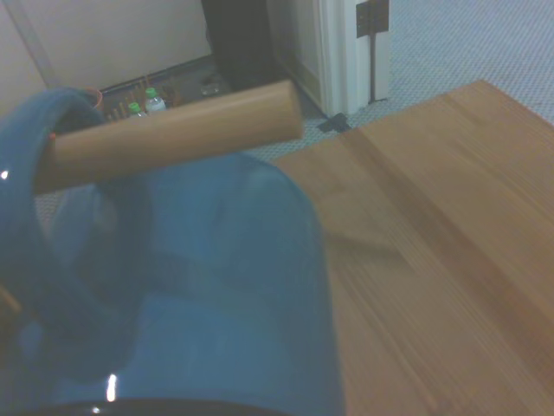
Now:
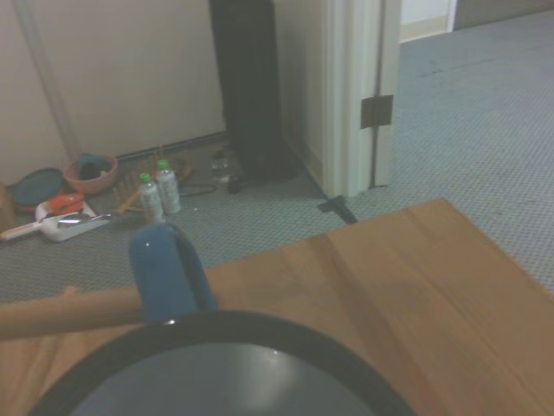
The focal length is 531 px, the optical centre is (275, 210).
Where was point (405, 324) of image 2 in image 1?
[461, 212]
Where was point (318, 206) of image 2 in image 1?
[319, 126]
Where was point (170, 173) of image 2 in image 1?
[160, 102]
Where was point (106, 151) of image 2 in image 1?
[88, 84]
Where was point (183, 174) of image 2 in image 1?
[172, 102]
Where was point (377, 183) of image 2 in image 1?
[377, 97]
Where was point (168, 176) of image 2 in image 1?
[158, 105]
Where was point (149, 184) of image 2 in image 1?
[139, 114]
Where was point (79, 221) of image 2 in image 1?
hidden
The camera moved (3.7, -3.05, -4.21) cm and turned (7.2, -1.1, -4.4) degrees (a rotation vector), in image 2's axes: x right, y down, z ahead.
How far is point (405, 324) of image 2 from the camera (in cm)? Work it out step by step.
Match in image 1: (461, 212)
Lens distortion: small
With the camera's turn undone = (461, 212) rotated by (-7.2, 1.1, 4.4) degrees = (471, 294)
Parallax in x = 471 − 405 = 66 px
Pixels from centre = 471 − 275 = 196 px
Depth = (focal length × move right − pixels from centre × move ahead) / parallax = (531 × 3.7 − 196 × (-4.21)) / 66 = (1964.7 − (-825.16)) / 66 = 2789.86 / 66 = 42.3 cm
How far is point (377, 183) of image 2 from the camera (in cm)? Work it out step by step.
Match in image 1: (377, 97)
Lens distortion: small
With the camera's turn undone = (377, 97) rotated by (-7.2, 1.1, 4.4) degrees = (391, 173)
Parallax in x = 391 − 377 = 14 px
Pixels from centre = 391 − 275 = 116 px
Depth = (focal length × move right − pixels from centre × move ahead) / parallax = (531 × 3.7 − 116 × (-4.21)) / 14 = (1964.7 − (-488.36)) / 14 = 2453.06 / 14 = 175.2 cm
